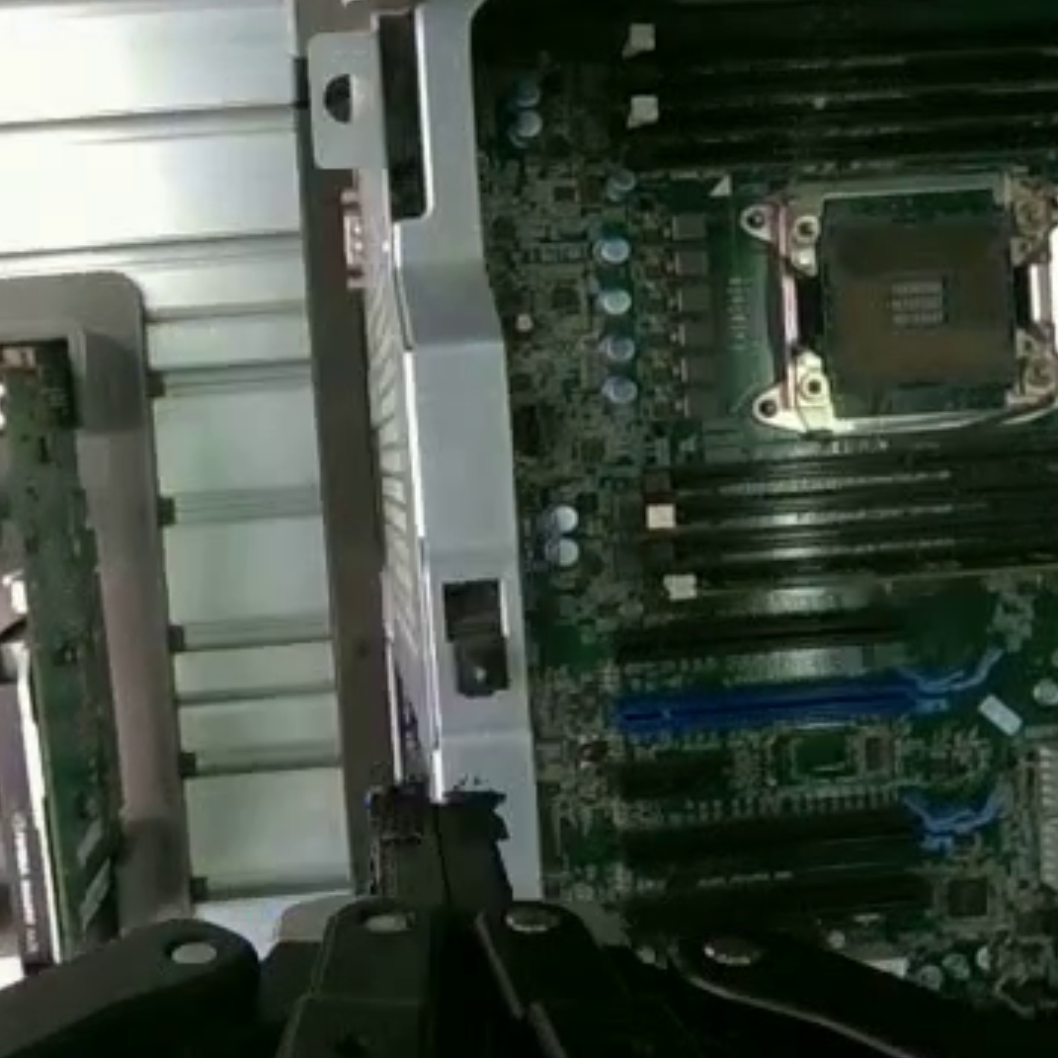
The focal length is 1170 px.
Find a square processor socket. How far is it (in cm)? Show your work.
Location: (920, 291)
Endpoints: (824, 308), (1014, 305)
Apparent size = sqrt((1014 - 824)^2 + (308 - 305)^2) = 190 px
Physical size: about 5.8 cm
Depth = focal length * physical size / apparent size = 1170 * 5.8 / 190 = 35.7 cm
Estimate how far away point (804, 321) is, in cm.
34.8
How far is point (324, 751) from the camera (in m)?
0.37
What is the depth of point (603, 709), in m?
0.35
